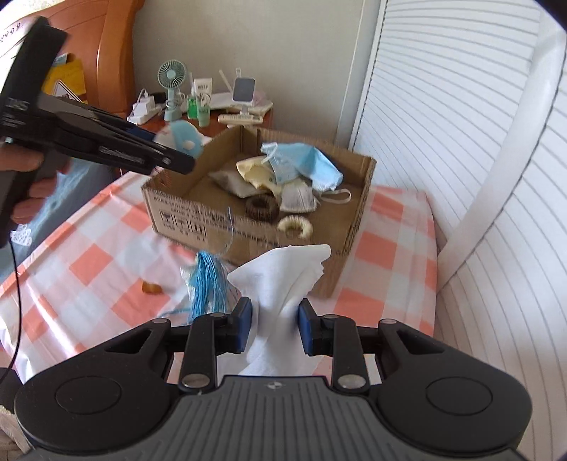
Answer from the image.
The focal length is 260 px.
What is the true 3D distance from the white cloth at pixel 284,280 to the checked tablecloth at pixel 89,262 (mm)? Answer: 307
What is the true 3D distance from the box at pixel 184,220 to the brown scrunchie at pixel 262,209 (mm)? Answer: 104
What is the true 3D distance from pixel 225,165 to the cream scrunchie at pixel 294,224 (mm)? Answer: 193
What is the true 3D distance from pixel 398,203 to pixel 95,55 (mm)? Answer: 1030
